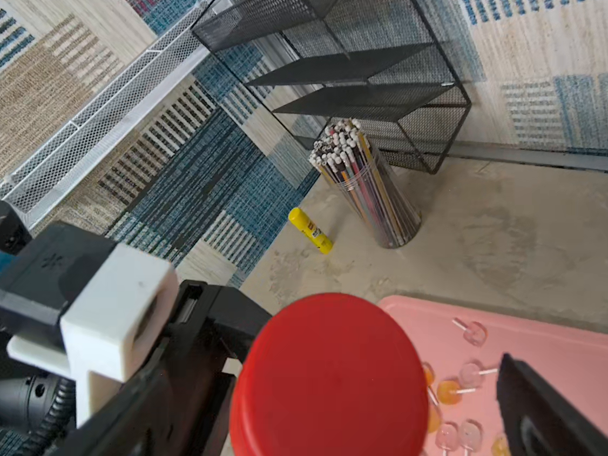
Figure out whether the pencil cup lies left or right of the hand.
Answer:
right
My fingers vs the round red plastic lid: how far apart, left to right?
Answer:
left: 0.002 m
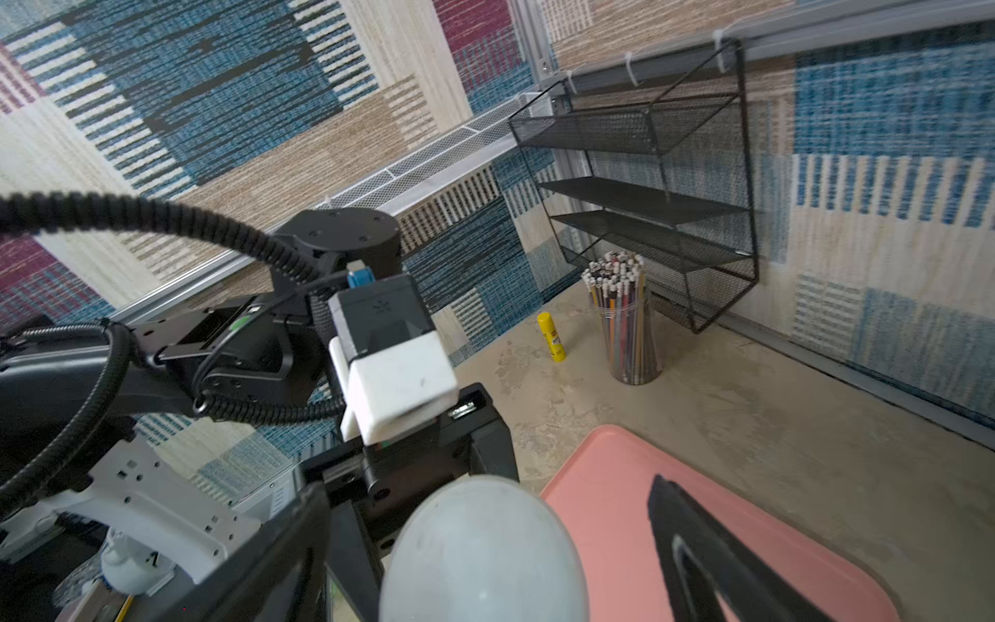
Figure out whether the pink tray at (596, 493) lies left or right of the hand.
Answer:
right
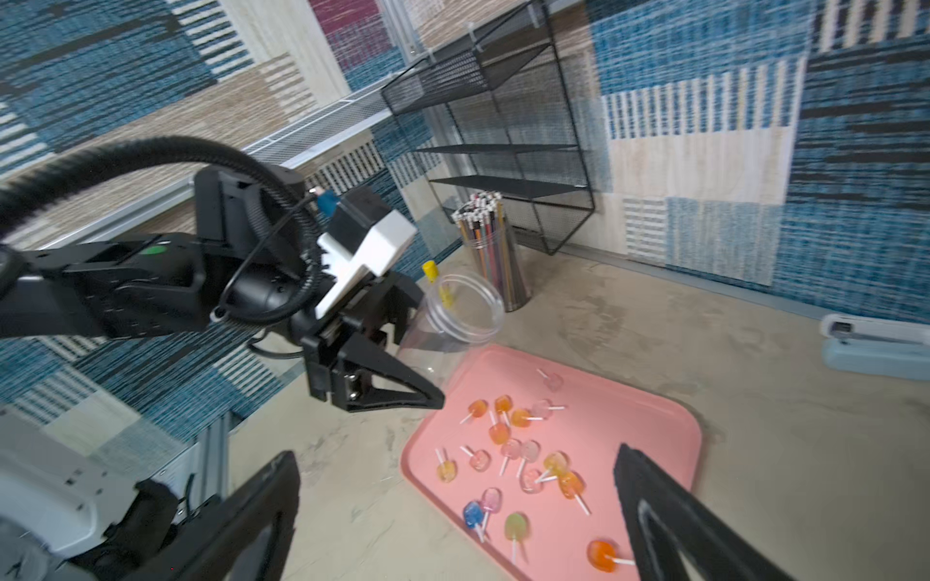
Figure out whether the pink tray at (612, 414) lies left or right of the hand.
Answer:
right
